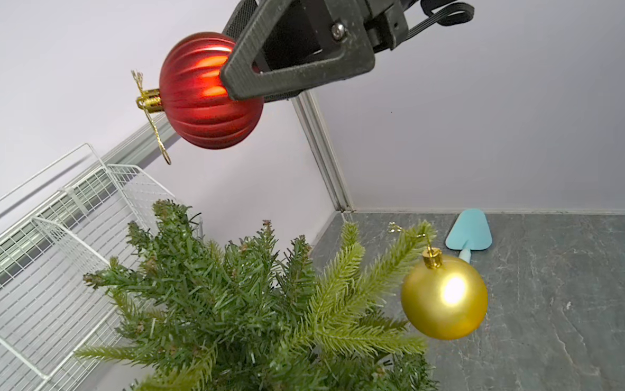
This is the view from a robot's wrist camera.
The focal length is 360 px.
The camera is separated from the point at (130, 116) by 52.0 centimetres.
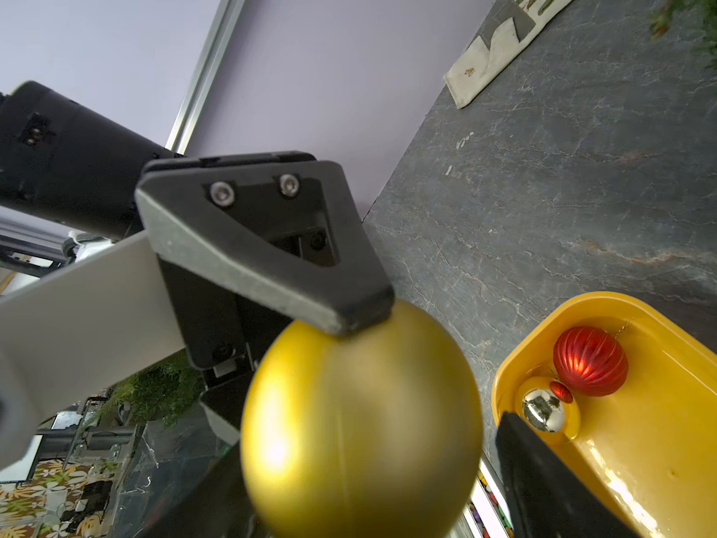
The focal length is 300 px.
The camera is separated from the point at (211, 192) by 8.9 centimetres.
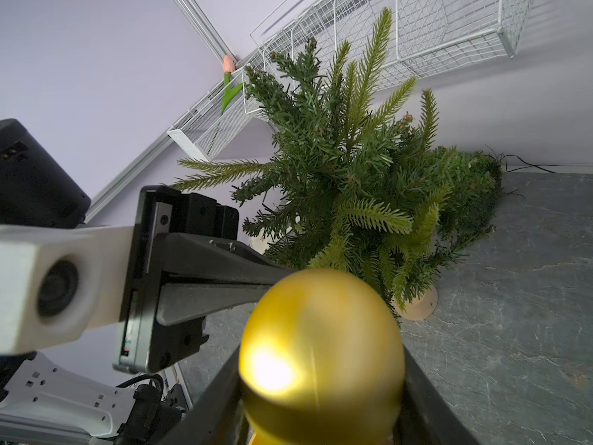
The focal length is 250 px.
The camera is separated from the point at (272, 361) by 6.9 centimetres.
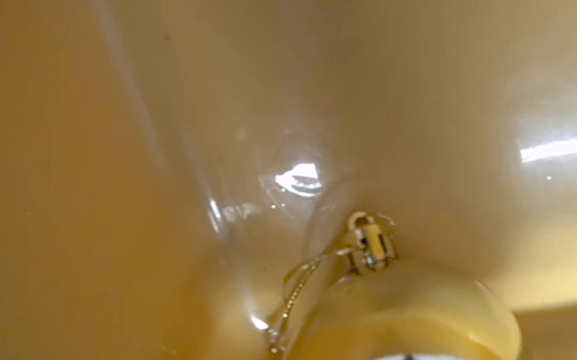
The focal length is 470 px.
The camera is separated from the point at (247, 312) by 13.2 centimetres.
